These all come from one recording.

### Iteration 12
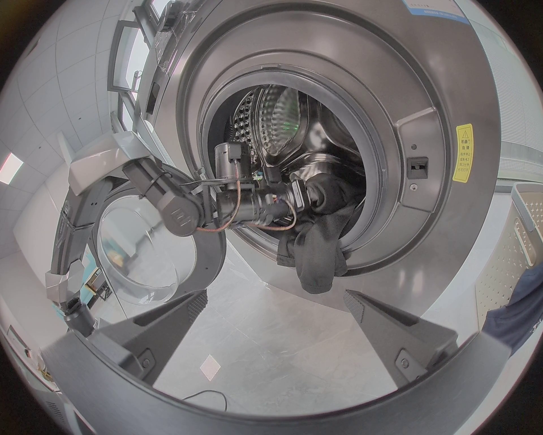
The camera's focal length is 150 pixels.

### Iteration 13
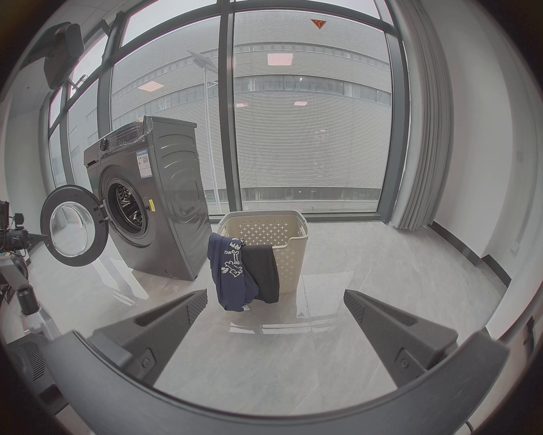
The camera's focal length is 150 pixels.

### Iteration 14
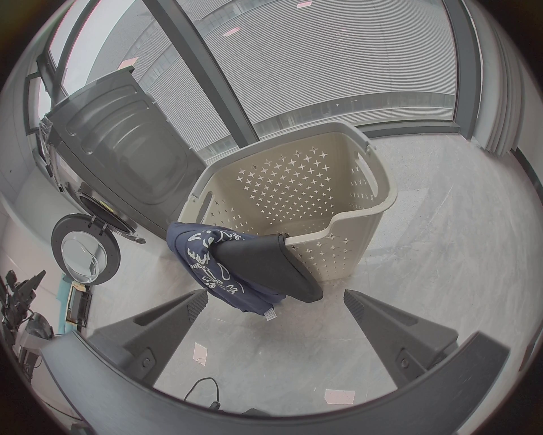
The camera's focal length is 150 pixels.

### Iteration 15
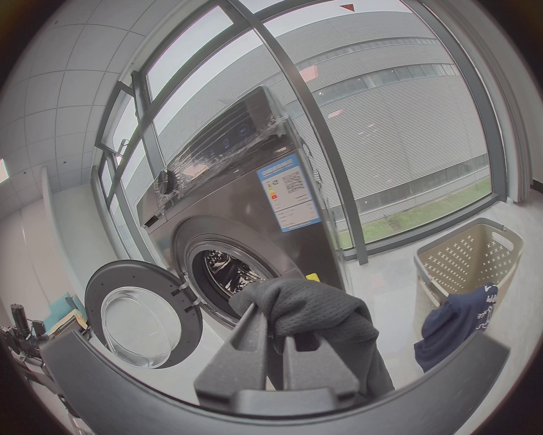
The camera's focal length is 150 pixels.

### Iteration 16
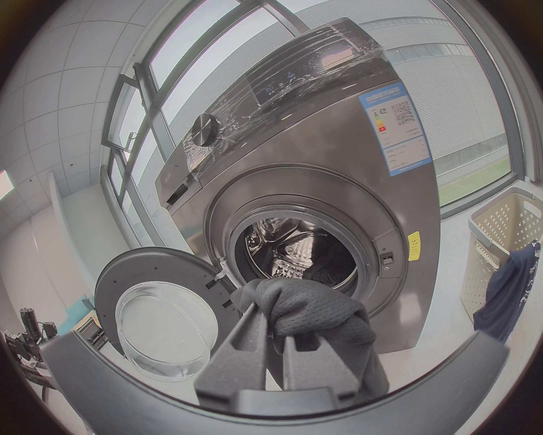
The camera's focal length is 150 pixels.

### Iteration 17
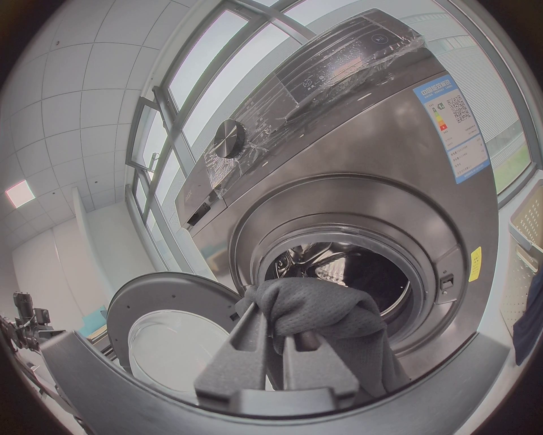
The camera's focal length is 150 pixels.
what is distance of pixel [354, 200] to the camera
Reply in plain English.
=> 6.4 in or so.
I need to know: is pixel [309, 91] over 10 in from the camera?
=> no
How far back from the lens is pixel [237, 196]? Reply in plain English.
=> Maybe 9.4 in.
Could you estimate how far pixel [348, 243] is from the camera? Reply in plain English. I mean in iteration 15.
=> 39.0 in or so.
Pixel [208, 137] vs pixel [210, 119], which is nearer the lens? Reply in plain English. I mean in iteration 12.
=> Closer: pixel [210, 119]
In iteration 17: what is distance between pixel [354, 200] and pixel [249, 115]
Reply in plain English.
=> 7.2 in
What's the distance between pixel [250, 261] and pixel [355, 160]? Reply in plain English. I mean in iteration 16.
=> That's roughly 15.0 in.
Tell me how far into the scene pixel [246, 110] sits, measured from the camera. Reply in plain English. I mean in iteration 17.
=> Approximately 7.2 in.
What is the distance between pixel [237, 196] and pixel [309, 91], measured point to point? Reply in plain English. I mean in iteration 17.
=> Estimated: 7.1 in.
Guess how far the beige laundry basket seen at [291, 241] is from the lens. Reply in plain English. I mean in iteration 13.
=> I'd estimate 21.0 in.
